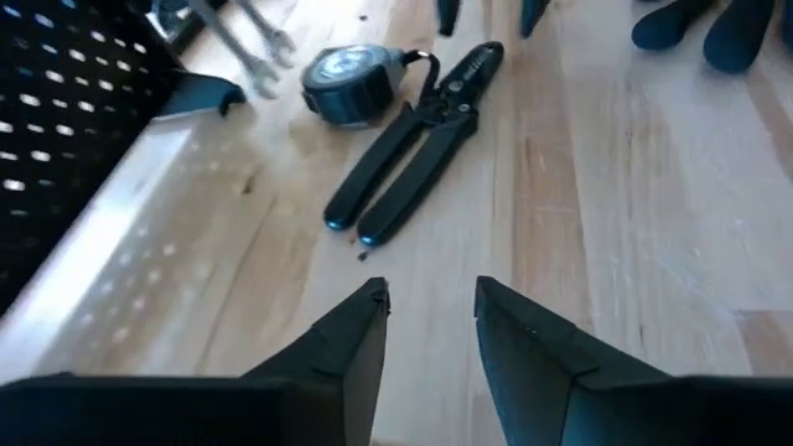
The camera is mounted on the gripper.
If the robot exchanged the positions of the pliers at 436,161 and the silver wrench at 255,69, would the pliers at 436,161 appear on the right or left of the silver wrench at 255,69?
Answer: left
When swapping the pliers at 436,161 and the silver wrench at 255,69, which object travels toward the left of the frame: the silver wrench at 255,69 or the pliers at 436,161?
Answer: the pliers
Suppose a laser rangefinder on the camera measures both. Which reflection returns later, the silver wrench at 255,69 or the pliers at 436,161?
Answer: the silver wrench
